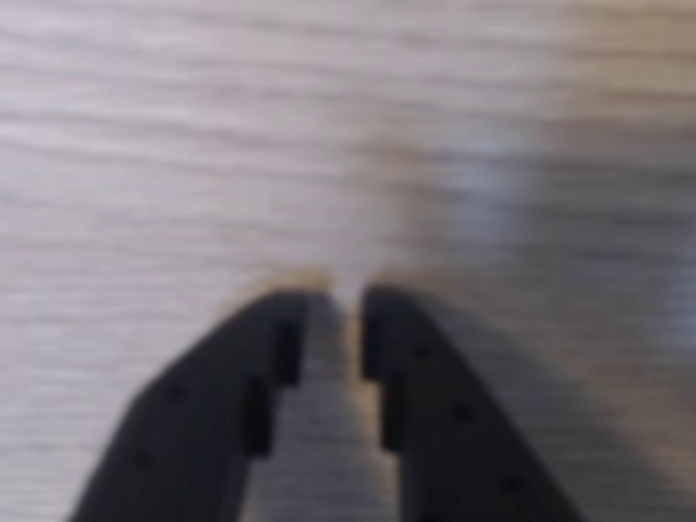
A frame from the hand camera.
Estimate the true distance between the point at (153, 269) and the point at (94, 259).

1.0cm

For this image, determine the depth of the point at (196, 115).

9.7cm

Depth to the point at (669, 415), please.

11.9cm

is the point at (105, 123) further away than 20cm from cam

No

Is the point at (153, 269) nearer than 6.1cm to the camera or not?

No

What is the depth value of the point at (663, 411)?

11.9cm

